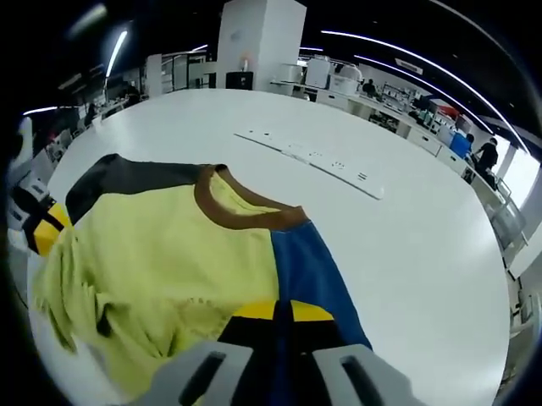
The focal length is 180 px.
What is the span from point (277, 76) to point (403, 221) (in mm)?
2565

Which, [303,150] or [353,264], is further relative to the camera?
[303,150]

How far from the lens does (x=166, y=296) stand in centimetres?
10.4

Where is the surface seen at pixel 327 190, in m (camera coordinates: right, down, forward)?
(0.063, -0.035, 0.229)

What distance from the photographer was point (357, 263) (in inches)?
6.12

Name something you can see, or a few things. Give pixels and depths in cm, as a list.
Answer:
- blue sleeve (309, 271): 13.9 cm
- T-shirt (169, 245): 13.5 cm
- collar (241, 216): 17.4 cm
- table (423, 245): 18.0 cm

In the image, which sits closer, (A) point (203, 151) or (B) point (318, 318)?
(B) point (318, 318)

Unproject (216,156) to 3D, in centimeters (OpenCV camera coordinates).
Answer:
(-10.1, -9.6, 26.2)

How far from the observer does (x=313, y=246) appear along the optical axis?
0.518 feet

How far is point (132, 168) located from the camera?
0.713ft

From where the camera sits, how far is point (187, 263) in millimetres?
128

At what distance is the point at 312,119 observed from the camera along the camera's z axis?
486 mm

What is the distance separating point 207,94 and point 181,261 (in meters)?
1.061

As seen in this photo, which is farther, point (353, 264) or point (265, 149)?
point (265, 149)

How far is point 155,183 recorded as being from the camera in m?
0.196

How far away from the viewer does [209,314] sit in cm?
10.0

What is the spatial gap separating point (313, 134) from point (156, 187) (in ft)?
1.120

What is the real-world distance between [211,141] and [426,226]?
40.4cm
